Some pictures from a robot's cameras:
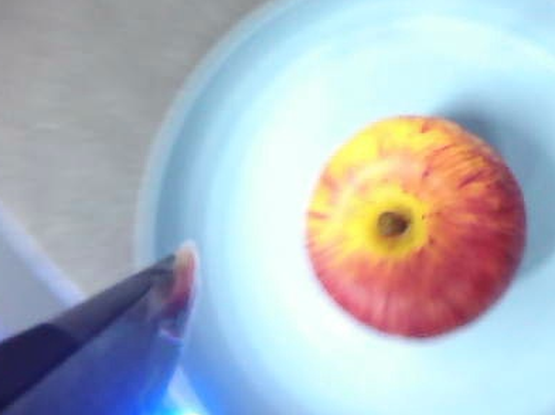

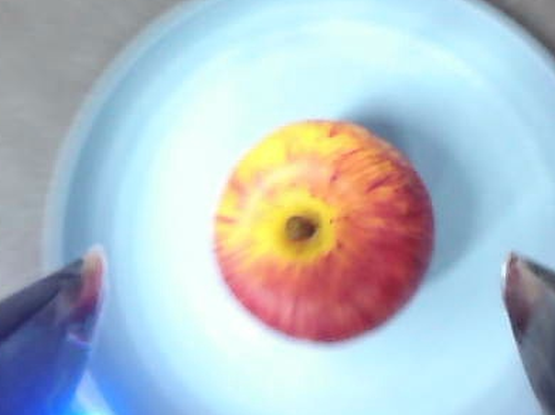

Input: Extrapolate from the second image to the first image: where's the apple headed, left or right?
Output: right
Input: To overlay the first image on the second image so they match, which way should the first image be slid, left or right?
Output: left
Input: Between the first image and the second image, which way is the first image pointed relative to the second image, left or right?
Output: left
